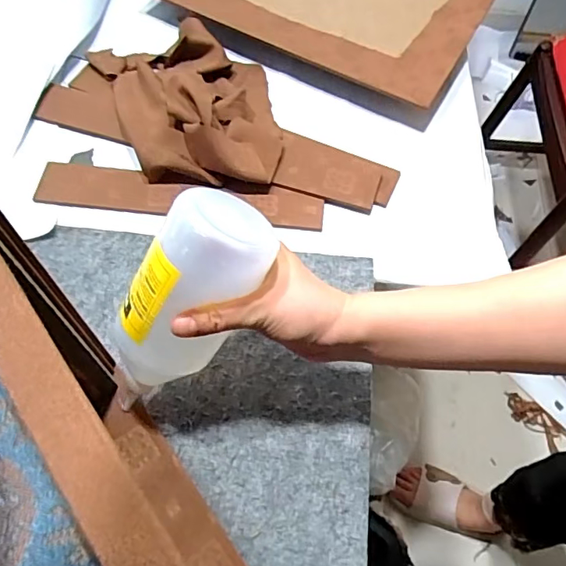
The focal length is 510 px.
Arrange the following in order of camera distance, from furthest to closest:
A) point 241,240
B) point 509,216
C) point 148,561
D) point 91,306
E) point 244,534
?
1. point 509,216
2. point 91,306
3. point 244,534
4. point 241,240
5. point 148,561

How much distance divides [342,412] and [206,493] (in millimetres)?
132

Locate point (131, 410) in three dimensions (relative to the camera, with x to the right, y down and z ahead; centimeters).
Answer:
(-12.8, 10.8, 43.4)

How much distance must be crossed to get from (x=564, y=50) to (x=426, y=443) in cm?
92.6

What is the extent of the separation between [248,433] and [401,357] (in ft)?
0.51

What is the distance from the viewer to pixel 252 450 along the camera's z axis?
0.43m

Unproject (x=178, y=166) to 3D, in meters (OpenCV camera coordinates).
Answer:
(-0.112, -0.126, 0.554)

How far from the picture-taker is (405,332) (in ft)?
1.16

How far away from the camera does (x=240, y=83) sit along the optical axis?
636 mm

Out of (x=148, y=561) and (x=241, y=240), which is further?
(x=241, y=240)

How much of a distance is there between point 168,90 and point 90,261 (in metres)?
0.21

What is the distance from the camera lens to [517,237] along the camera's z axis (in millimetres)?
1469

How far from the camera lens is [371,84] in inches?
24.18

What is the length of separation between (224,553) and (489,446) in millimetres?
939

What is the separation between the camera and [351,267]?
51.8 centimetres

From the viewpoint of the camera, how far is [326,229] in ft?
2.94

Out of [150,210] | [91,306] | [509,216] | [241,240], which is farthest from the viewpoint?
[509,216]

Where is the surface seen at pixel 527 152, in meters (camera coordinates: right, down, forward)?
(0.724, -0.387, 1.519)

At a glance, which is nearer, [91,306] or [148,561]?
[148,561]

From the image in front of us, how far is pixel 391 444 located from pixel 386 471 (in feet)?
0.14

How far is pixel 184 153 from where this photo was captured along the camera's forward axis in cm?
55.4

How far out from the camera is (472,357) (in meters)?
0.35

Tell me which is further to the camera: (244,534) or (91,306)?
(91,306)
